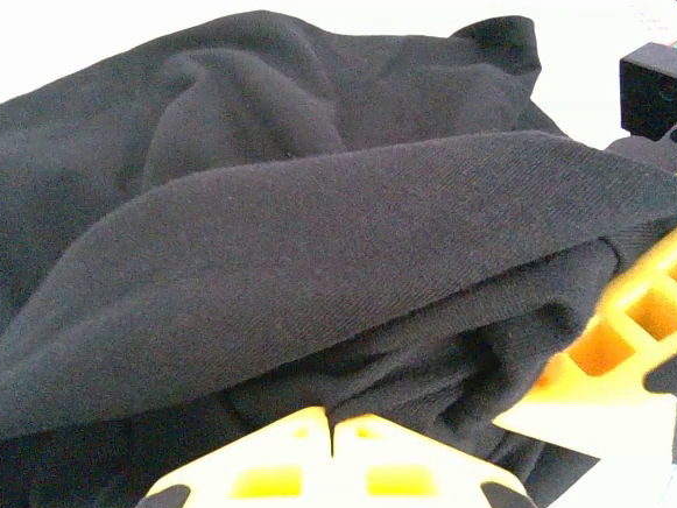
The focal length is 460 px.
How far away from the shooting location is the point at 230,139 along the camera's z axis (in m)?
0.227

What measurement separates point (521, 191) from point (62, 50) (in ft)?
0.964

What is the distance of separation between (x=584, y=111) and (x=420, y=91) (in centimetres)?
18.7

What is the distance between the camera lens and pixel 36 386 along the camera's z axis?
0.092m

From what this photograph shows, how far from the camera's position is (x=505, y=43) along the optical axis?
0.359m

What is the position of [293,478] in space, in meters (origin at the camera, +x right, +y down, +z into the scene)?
(-0.007, 0.034, 0.068)

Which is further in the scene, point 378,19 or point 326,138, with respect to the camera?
point 378,19

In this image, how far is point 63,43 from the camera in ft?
0.891

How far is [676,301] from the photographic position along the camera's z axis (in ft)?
0.289

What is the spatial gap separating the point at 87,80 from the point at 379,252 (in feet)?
0.794

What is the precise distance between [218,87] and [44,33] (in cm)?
12.4

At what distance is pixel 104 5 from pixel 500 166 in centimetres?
30.8

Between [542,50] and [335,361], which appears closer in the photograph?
[335,361]

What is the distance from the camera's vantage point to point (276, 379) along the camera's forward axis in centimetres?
9.8

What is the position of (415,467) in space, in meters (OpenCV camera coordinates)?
(0.012, 0.033, 0.070)

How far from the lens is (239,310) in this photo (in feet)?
0.281

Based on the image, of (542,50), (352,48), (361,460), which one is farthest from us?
(542,50)

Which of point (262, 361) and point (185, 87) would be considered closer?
point (262, 361)

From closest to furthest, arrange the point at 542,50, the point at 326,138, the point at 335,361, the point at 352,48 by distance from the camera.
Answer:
the point at 335,361 → the point at 326,138 → the point at 352,48 → the point at 542,50

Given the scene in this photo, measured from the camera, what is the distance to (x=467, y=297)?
0.282 ft

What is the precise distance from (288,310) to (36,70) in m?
0.269

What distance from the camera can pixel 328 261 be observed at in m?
0.086

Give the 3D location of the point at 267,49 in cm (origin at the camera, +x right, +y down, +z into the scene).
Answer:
(-4.4, -12.5, 28.1)
